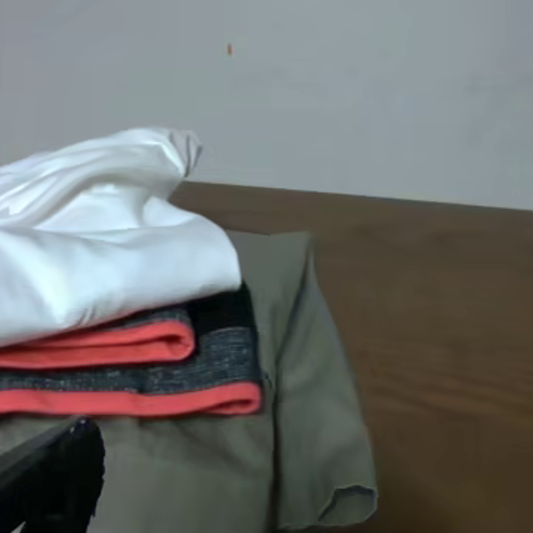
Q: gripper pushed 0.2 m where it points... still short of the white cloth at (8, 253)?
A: Nope.
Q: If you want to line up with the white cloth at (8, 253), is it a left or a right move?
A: Left.
